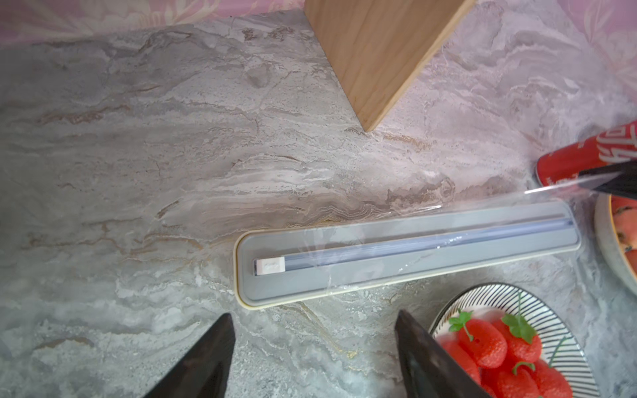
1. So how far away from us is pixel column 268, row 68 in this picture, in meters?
0.288 meters
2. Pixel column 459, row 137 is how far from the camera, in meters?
0.327 meters
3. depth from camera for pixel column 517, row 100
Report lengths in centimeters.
37.6 centimeters
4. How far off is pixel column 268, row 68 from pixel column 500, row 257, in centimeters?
32.6 centimeters
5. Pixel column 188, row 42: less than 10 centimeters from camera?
no
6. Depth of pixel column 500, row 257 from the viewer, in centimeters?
21.5 centimeters
